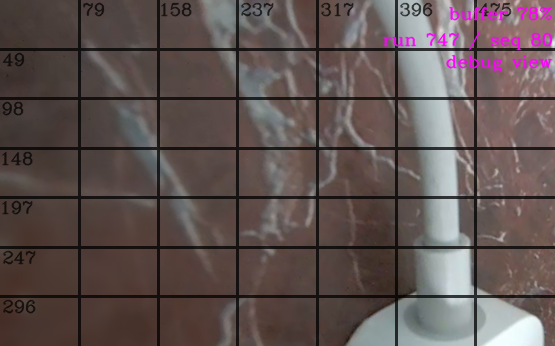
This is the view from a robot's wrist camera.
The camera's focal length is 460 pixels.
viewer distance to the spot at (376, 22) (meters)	0.09
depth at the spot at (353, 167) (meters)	0.09
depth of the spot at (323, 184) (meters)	0.09
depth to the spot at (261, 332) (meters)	0.09
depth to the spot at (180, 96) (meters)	0.07
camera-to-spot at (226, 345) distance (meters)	0.08
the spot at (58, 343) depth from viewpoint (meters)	0.07
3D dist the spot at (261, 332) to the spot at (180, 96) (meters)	0.04
